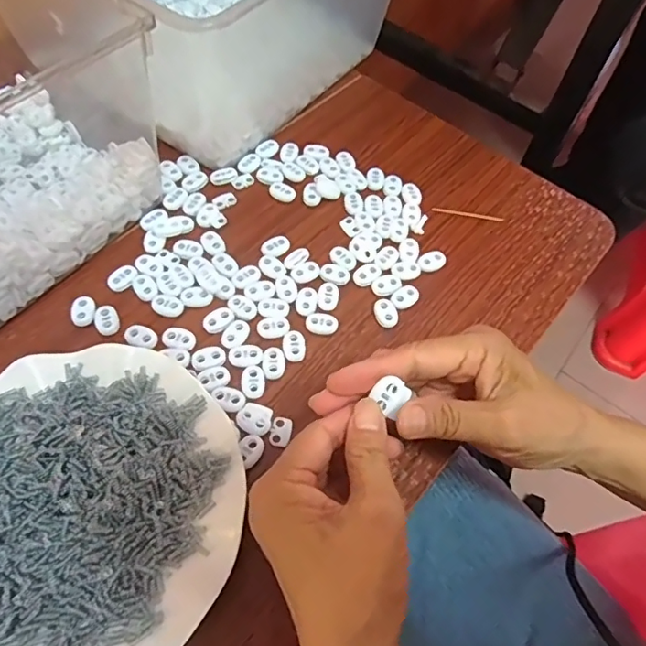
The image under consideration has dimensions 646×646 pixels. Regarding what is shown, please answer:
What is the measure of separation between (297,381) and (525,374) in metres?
0.15

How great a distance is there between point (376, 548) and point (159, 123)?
370 millimetres

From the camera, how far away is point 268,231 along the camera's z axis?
0.41 metres

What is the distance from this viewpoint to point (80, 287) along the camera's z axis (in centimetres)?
37.4

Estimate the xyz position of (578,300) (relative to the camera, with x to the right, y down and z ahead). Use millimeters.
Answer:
(496, -43, 1006)

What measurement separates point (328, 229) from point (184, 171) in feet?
0.43

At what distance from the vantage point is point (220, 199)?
424 millimetres

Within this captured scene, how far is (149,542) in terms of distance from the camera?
0.28 meters

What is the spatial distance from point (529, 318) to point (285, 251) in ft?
0.62

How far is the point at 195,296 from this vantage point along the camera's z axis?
371mm

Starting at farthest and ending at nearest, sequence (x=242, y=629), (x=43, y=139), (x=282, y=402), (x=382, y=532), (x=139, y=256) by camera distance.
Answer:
(x=43, y=139) → (x=139, y=256) → (x=282, y=402) → (x=242, y=629) → (x=382, y=532)

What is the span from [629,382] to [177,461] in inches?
36.25

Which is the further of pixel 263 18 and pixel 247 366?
pixel 263 18

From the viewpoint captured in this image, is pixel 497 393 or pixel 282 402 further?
pixel 282 402

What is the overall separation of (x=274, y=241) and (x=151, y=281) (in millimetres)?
96

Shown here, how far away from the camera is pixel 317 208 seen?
1.400 ft

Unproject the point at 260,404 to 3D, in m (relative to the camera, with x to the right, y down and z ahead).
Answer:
(-0.040, 0.053, 0.334)

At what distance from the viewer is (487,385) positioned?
0.27m

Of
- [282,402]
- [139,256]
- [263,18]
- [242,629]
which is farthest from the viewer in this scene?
[263,18]

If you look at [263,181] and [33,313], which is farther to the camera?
[263,181]

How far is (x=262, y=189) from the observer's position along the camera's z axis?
0.43 meters

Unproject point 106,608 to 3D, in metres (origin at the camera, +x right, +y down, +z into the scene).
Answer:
(-0.108, 0.143, 0.260)

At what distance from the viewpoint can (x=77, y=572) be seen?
0.27 metres
